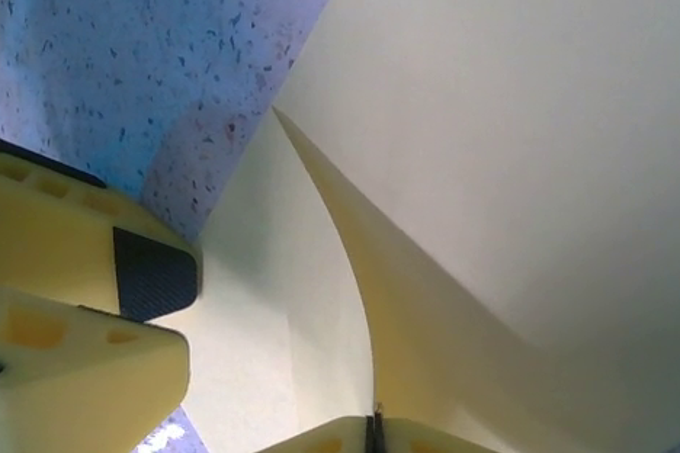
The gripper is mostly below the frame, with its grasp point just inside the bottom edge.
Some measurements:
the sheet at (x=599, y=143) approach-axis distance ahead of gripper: 1.2 cm
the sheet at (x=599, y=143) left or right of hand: right
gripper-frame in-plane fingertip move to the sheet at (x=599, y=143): right 3.2 cm / up 4.8 cm
